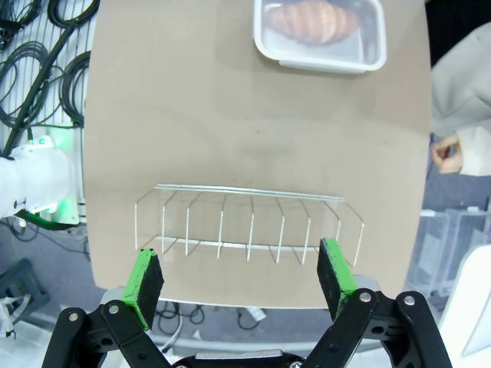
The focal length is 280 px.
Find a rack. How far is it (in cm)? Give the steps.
Location: (188, 218)
Endpoints: (246, 260), (251, 189)
Size in pixels = sqrt((251 - 246)^2 + (260 - 189)^2) = 71 px
True size: about 11.6 cm
Depth = focal length * true size / size in pixels = 280 * 11.6 / 71 = 45.7 cm
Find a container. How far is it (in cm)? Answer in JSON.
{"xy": [314, 34], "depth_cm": 38.4}
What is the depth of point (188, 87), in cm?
41.0
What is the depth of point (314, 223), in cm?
43.1
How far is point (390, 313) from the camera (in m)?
0.09
